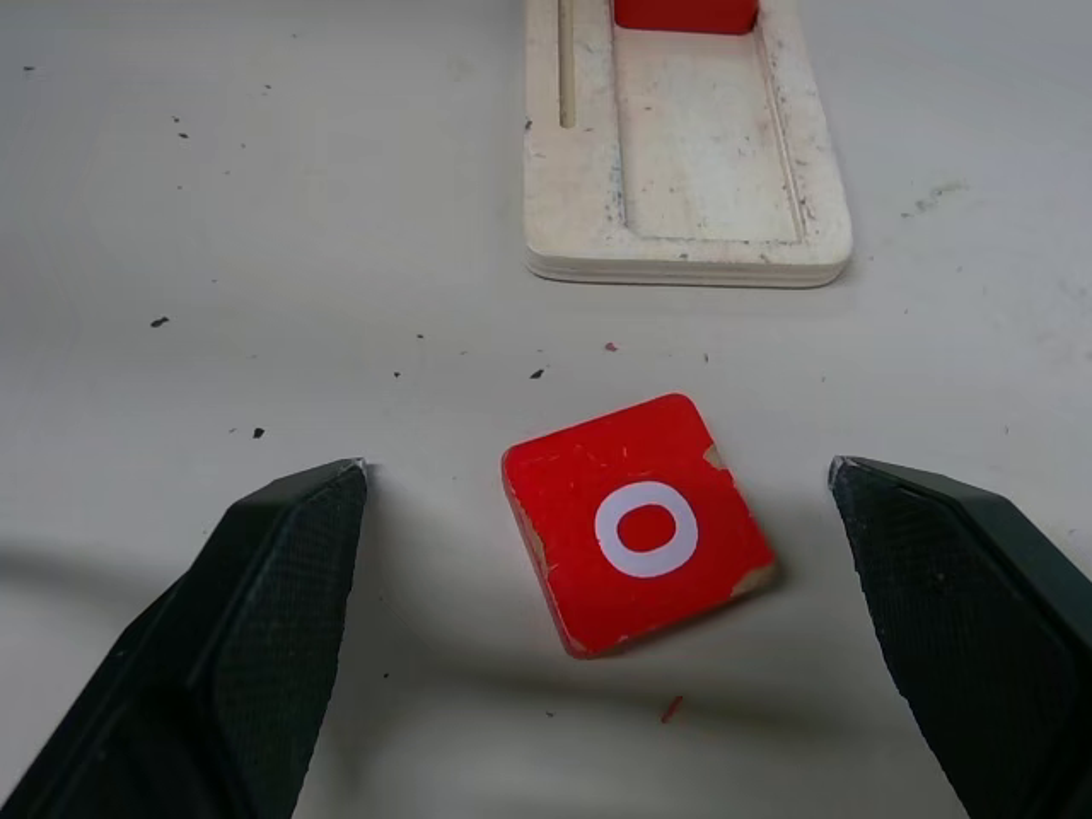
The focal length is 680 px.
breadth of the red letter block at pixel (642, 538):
31 millimeters.
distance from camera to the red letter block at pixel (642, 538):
93 millimeters.
